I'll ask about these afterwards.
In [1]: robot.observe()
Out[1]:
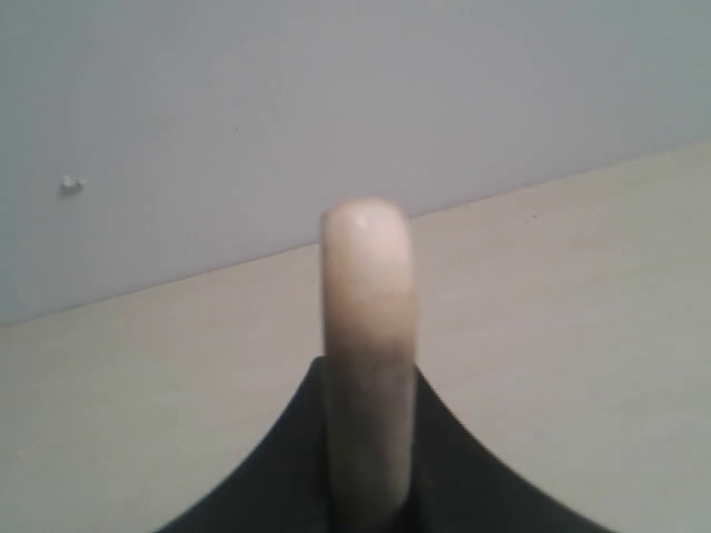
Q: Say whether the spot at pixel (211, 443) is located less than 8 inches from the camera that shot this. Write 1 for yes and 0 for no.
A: 0
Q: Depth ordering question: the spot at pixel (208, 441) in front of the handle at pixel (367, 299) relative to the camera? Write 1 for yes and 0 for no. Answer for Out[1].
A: 0
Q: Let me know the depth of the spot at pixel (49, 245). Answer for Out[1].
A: 22.0 inches.
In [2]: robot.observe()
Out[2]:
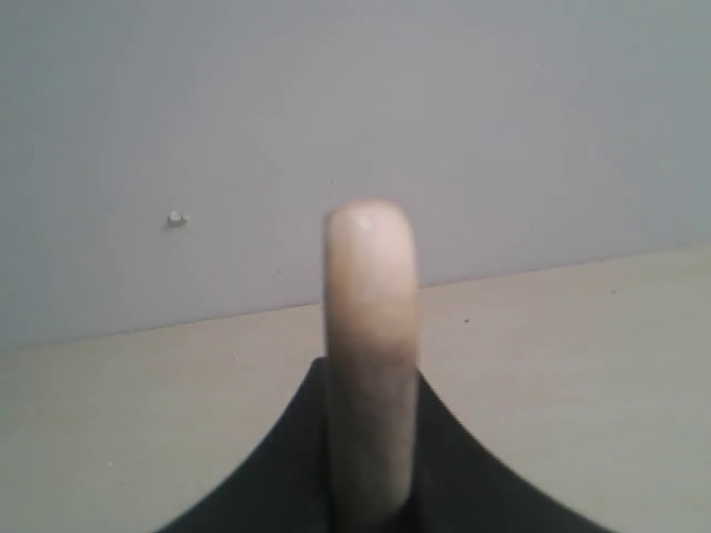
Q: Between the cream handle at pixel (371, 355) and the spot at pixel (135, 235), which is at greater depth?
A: The spot at pixel (135, 235).
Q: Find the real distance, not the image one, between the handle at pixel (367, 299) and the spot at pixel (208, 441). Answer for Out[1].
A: 12.7 inches.
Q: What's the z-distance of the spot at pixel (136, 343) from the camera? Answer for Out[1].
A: 19.3 inches.
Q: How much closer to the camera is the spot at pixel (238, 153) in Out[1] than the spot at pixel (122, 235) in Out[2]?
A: 4.8 inches.
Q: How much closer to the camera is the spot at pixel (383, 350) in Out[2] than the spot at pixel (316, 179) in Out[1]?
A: 16.1 inches.
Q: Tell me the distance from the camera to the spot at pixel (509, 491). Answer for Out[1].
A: 2.8 inches.
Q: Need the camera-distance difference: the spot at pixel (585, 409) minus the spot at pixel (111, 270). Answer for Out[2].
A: -11.0 inches.
